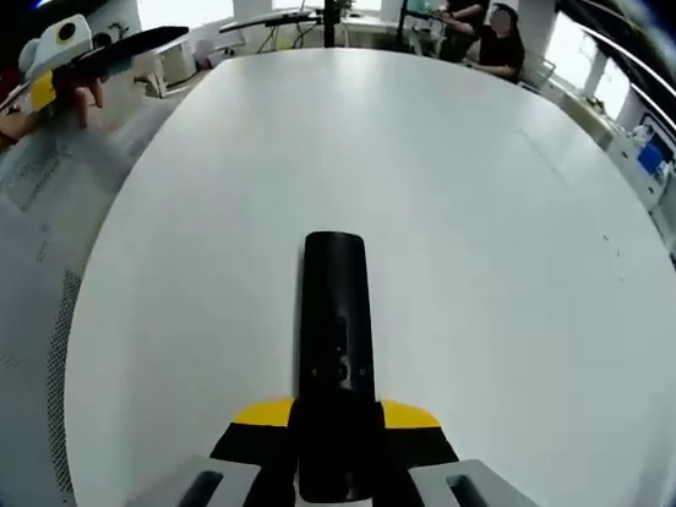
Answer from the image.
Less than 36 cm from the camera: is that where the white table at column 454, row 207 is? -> yes
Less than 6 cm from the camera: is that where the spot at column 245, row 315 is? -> no
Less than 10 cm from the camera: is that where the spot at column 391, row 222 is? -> no
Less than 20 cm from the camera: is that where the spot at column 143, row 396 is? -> yes
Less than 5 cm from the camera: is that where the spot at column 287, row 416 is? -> no
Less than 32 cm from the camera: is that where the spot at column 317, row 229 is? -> yes
